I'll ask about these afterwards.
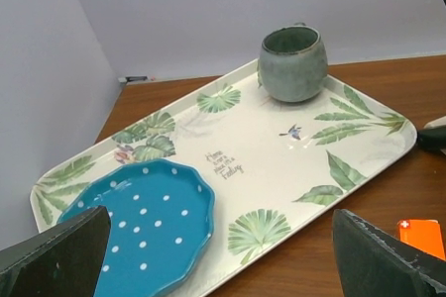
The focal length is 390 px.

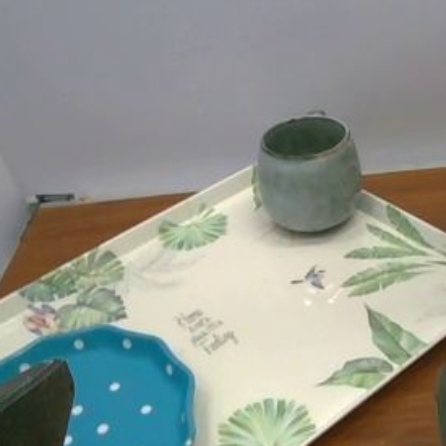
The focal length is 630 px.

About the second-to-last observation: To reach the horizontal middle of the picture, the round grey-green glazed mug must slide left.
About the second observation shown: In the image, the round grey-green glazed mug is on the right.
